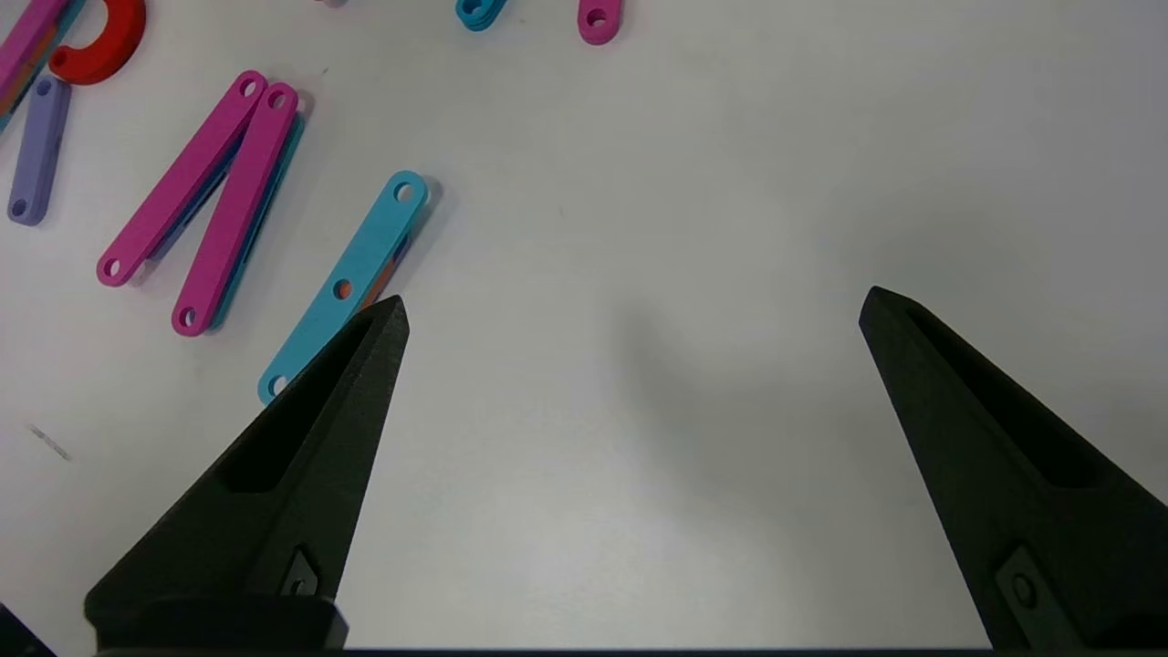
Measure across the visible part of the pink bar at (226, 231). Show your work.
Real span ≈ 12.8 cm
Edges: (184, 335), (287, 85)
Apparent span = √((287 - 184)² + (335 - 85)²) = 270 px
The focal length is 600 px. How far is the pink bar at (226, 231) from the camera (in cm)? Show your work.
Distance = focal length · real span / apparent span = 600 · 12.8 / 270 = 28.4 cm
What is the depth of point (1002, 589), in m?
0.083
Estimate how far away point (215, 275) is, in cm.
27.5
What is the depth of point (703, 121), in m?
0.245
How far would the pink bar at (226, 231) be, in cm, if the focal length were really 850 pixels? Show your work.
Distance = focal length · real span / apparent span = 850 · 12.8 / 270 = 40.3 cm
